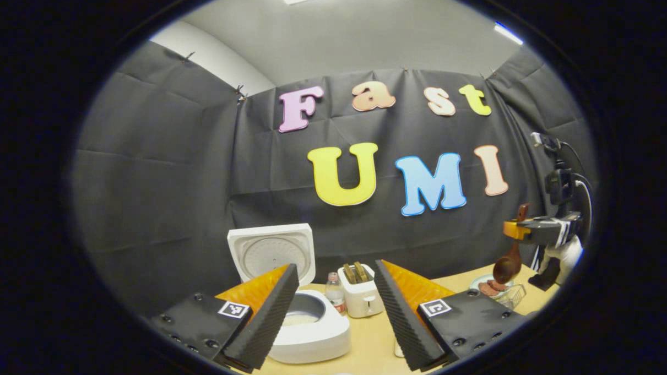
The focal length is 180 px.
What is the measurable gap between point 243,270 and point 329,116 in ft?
3.059

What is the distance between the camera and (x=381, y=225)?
816 millimetres

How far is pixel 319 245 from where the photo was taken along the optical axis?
34.15 inches

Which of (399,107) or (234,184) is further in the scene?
(234,184)

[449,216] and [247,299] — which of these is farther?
[449,216]

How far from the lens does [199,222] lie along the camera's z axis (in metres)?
0.699

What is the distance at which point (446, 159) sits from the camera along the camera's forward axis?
0.758 metres

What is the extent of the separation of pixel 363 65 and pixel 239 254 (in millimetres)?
2345

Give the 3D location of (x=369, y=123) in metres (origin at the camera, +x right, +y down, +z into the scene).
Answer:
(0.194, -0.391, 0.870)

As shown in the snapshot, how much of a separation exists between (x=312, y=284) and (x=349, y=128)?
1.008m

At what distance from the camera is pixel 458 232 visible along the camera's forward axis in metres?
0.719

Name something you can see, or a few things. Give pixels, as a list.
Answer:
- spoon (508, 266)
- wire-looking holder (510, 296)

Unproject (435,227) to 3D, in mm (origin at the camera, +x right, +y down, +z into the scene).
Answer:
(506, 226, 752)

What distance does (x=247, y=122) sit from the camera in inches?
40.25

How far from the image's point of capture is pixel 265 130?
98.9 cm

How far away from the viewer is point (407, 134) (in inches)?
32.37

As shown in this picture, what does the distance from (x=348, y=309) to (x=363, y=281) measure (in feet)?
0.489

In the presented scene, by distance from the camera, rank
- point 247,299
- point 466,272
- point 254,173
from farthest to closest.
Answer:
point 254,173, point 466,272, point 247,299
